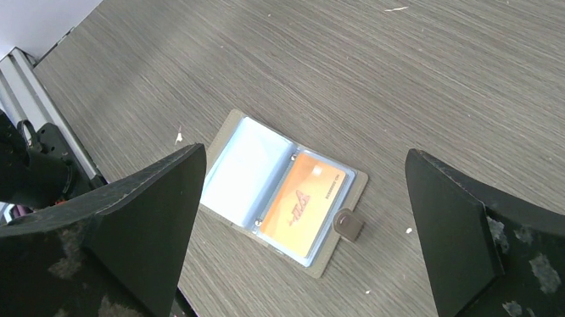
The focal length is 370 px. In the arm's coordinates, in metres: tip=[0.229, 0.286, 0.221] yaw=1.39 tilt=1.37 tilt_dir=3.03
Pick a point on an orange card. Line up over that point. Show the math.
Orange card: pixel (293, 221)
Spot straight below the gripper: (378, 236)
Gap right in the image ~ -0.077 m
Gap up in the image ~ 0.015 m
Image right, in the arm's axes = (cos(yaw), sin(yaw)) = (cos(1.39), sin(1.39)) = (0.180, 0.984)
Image up, in the arm's axes = (-sin(yaw), cos(yaw)) = (-0.984, 0.180)
Move = gap right * image right + gap up * image up = -0.077 * (0.180, 0.984) + 0.015 * (-0.984, 0.180) = (-0.029, -0.073) m
Goal = tip + move = (0.229, 0.286) + (-0.029, -0.073) = (0.200, 0.213) m
Length of the move = sqrt((-0.029)**2 + (-0.073)**2) = 0.079 m
Lined up before the move (within 0.02 m)? 0.079 >= 0.02, so no
